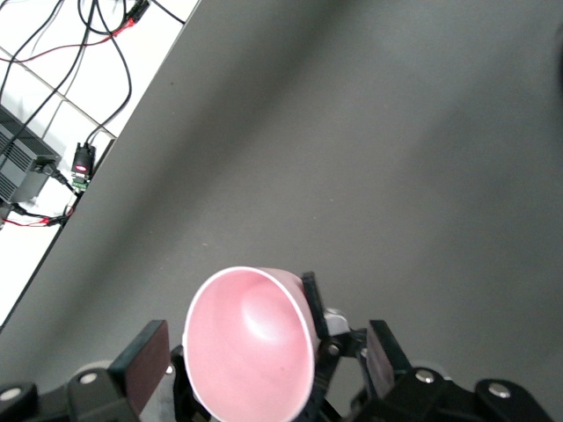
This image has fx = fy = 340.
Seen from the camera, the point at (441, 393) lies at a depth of 98 millimetres.
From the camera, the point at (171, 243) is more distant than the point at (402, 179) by 83 millimetres.
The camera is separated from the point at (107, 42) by 589 millimetres.
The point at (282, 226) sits 597 millimetres from the camera.
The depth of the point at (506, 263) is 550 millimetres.
